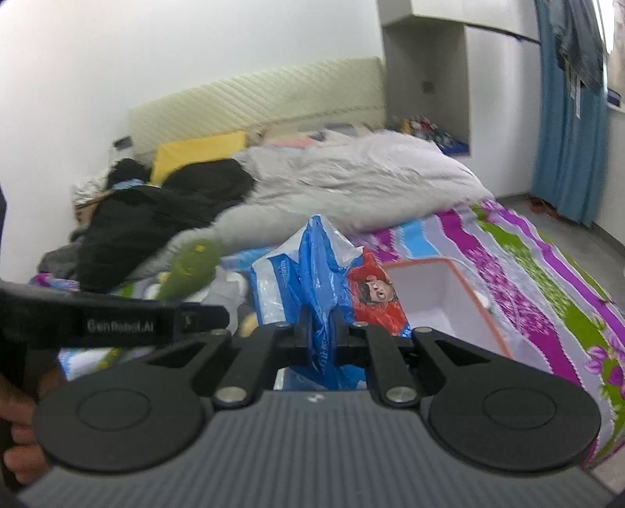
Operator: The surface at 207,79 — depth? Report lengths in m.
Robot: 1.66
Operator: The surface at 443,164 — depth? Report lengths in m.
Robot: 1.02
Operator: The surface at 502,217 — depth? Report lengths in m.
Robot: 0.72
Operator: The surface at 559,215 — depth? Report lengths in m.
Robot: 1.63
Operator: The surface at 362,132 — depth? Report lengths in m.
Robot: 1.60
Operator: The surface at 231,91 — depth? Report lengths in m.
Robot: 1.67
